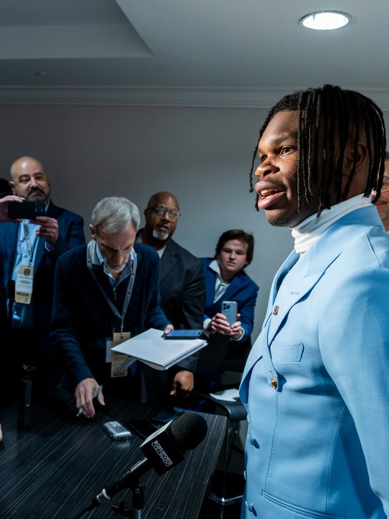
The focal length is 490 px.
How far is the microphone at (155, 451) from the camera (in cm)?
101.1
